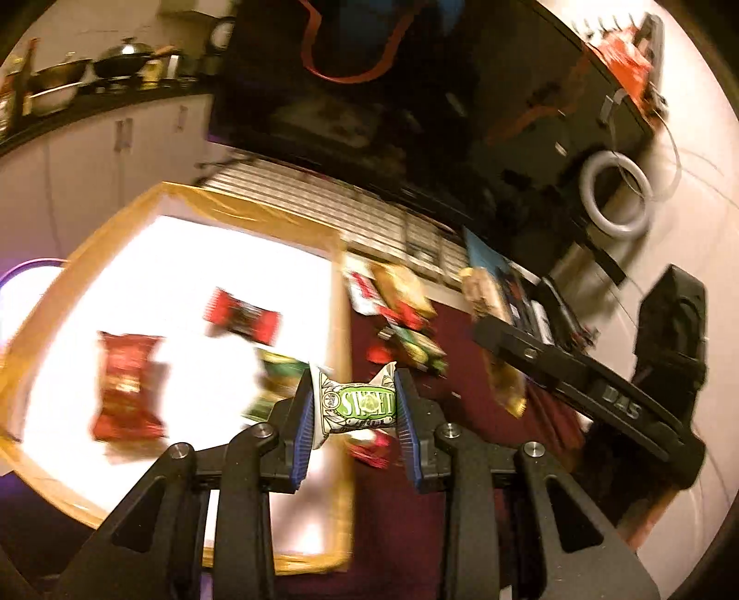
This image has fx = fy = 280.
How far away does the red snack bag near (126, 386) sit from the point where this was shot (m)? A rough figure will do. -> 0.11
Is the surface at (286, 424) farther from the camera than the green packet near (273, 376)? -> No.
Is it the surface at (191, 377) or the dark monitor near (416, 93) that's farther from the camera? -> dark monitor near (416, 93)
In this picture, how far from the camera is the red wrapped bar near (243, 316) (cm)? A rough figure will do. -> 20
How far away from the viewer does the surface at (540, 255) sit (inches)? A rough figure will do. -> 19
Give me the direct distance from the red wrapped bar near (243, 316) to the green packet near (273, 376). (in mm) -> 58
